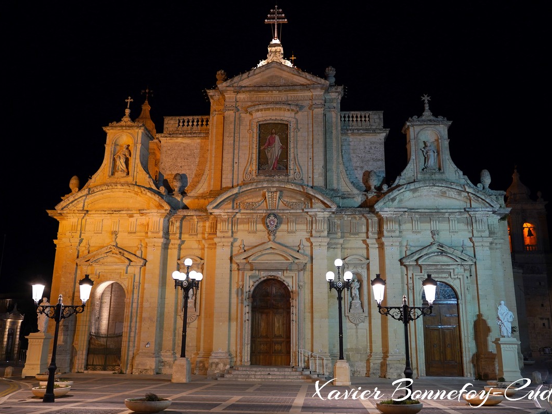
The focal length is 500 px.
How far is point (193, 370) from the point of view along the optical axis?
22964 mm

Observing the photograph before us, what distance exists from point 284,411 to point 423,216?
1363 cm

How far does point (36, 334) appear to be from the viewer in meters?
22.1

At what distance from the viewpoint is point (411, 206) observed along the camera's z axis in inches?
943

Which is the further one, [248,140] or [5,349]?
[5,349]

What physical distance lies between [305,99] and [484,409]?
17.0 metres

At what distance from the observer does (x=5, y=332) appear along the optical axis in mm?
33939

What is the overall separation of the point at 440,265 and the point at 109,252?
15.7m

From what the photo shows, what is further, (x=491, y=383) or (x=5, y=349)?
(x=5, y=349)

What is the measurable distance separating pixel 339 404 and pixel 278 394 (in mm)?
2737

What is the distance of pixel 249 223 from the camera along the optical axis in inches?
949

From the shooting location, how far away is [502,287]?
2284 cm

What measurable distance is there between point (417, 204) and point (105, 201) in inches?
606

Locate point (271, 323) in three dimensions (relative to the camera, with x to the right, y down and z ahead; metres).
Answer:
(-0.19, 5.38, 23.39)

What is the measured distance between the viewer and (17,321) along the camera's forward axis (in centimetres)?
3531

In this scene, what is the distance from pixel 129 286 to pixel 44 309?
7.62m

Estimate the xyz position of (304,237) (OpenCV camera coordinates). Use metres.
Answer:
(1.34, 1.45, 23.74)

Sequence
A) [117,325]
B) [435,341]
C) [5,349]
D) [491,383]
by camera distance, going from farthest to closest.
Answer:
[5,349] → [117,325] → [435,341] → [491,383]

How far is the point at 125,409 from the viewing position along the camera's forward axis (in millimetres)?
13003

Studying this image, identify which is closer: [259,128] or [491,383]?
[491,383]

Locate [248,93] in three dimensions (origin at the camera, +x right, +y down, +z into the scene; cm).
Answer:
(-144, -583, 2602)

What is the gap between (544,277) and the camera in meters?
40.7

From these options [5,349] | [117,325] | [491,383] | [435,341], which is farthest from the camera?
[5,349]
